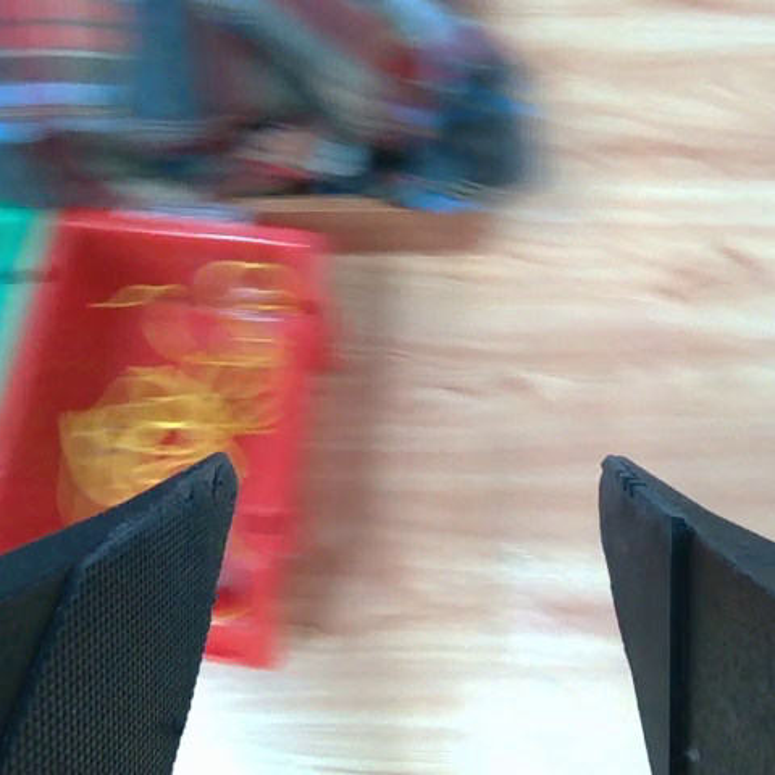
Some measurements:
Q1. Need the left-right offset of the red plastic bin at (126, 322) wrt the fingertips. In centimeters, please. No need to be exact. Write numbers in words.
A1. Sixteen centimetres to the left.

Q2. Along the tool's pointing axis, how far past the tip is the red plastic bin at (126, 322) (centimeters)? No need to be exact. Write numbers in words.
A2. Seventeen centimetres.

